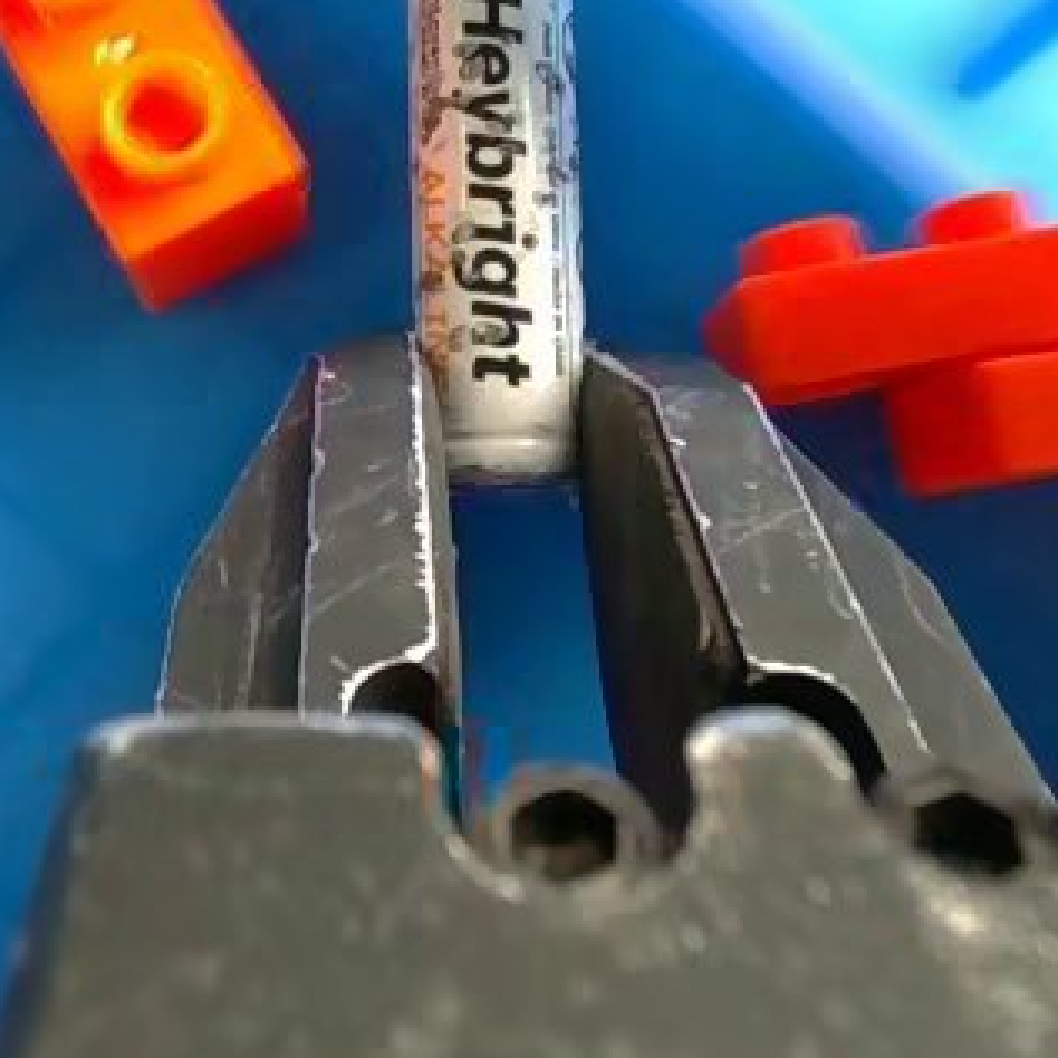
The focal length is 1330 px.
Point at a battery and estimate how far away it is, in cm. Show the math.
Pixel: (490, 185)
Edge pixels: (417, 191), (577, 184)
Size in pixels = √((577 − 417)² + (191 − 184)²) = 160 px
Physical size ≈ 1.3 cm
Distance = focal length × physical size / size in pixels = 1330 × 1.3 / 160 = 10.8 cm
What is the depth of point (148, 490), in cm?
11.0
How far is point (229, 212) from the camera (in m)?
0.10
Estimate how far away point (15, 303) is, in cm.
11.3
